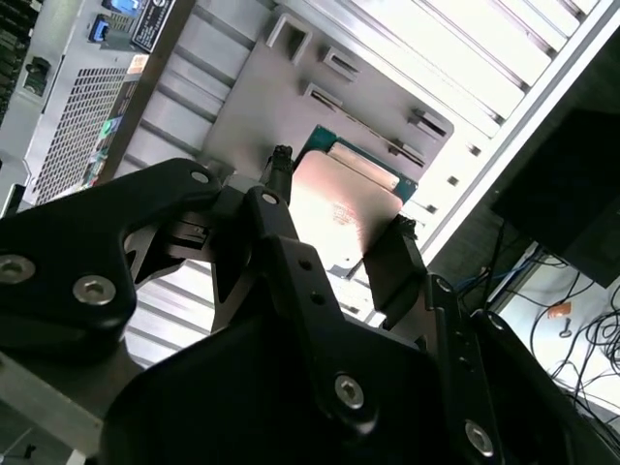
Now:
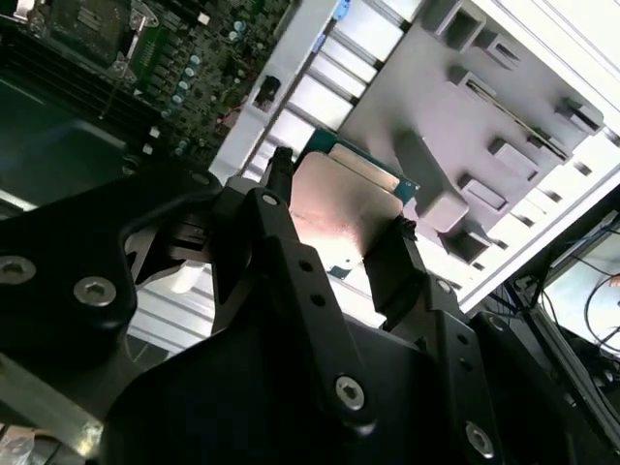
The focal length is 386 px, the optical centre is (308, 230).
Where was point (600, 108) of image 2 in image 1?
[450, 119]
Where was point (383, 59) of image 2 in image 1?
[234, 77]
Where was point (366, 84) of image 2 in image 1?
[222, 102]
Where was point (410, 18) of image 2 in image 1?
[253, 37]
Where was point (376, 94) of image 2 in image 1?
[232, 111]
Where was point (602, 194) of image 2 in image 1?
[473, 203]
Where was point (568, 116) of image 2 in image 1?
[416, 124]
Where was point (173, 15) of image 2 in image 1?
[8, 32]
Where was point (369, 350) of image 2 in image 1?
on the gripper
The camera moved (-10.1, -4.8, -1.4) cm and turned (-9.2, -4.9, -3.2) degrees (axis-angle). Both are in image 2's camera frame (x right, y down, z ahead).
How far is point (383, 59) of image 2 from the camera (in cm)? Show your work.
Match in image 1: (234, 77)
Lens distortion: small
Corrected for the turn = (234, 77) rotated by (9.2, 4.9, 3.2) degrees = (274, -1)
Shift in x = 274 - 383 = -109 px
Pixels from centre = 274 - 308 = -34 px
Depth = (focal length · move right - pixels from centre · move ahead) / shift = (386 · (-10.1) - (-34) · (-1.4)) / (-109) = (-3898.6 - 47.6) / (-109) = -3946.2 / (-109) = 36.2 cm
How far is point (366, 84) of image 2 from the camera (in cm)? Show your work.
Match in image 1: (222, 102)
Lens distortion: small
Corrected for the turn = (222, 102) rotated by (9.2, 4.9, 3.2) degrees = (261, 27)
Shift in x = 261 - 366 = -105 px
Pixels from centre = 261 - 308 = -47 px
Depth = (focal length · move right - pixels from centre · move ahead) / shift = (386 · (-10.1) - (-47) · (-1.4)) / (-105) = (-3898.6 - 65.8) / (-105) = -3964.4 / (-105) = 37.8 cm
